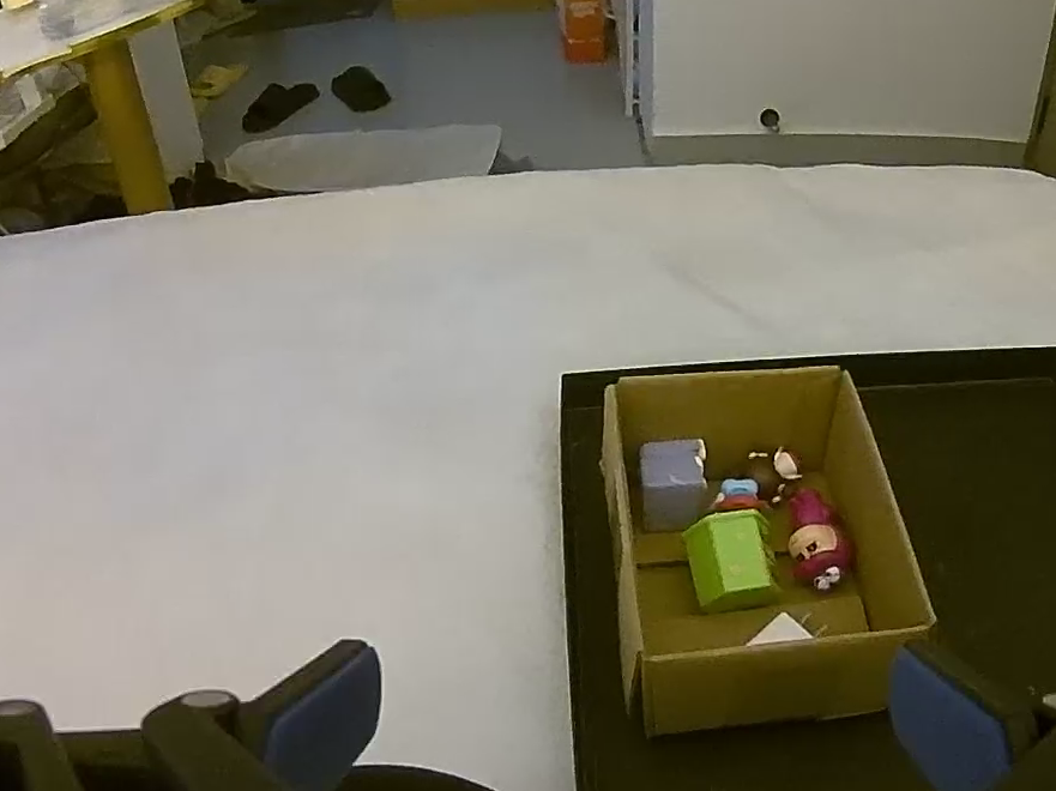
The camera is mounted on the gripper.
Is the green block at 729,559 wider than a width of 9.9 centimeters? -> No
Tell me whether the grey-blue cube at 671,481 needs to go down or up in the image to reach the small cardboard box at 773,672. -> Down
